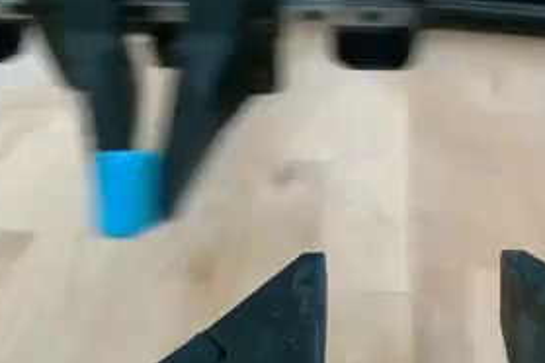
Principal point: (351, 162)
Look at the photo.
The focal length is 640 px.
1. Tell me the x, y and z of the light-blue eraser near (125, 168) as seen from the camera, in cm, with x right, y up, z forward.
[-5.7, -0.2, 16.0]
